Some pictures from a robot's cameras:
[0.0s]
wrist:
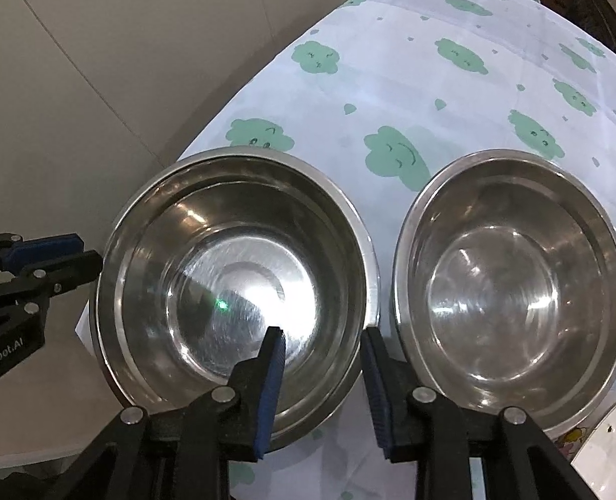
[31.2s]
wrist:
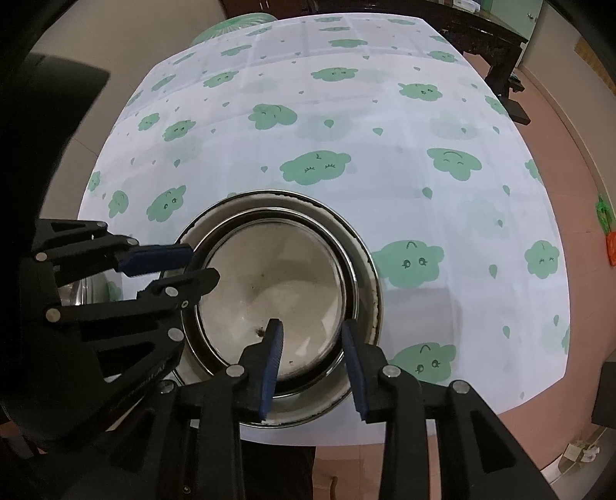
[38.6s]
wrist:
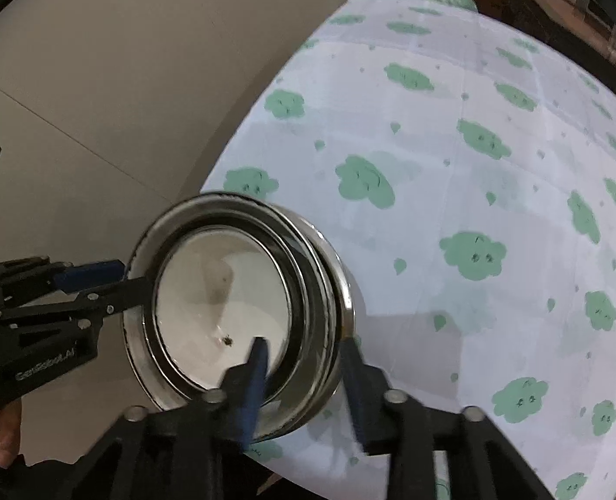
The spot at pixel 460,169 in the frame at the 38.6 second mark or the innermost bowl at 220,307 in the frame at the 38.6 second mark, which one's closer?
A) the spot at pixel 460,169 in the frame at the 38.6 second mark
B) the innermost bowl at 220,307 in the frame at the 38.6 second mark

B) the innermost bowl at 220,307 in the frame at the 38.6 second mark

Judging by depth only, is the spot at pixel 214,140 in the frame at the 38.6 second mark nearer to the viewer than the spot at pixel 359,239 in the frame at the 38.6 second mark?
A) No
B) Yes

A) No

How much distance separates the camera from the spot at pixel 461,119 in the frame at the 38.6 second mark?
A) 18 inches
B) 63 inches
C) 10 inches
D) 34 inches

C) 10 inches

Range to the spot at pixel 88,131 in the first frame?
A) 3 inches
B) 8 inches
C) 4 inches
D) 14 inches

D) 14 inches

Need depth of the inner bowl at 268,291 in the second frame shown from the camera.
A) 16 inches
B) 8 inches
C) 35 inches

B) 8 inches

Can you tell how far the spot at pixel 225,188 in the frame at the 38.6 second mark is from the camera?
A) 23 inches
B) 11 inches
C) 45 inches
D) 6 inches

B) 11 inches

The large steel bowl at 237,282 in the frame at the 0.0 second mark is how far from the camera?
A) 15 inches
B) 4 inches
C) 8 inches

C) 8 inches

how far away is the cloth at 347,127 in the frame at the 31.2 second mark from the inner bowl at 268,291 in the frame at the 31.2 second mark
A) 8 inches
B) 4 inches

A) 8 inches

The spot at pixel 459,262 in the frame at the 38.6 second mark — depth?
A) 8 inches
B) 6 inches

A) 8 inches

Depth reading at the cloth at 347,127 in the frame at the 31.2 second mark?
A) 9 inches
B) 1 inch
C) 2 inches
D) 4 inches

A) 9 inches

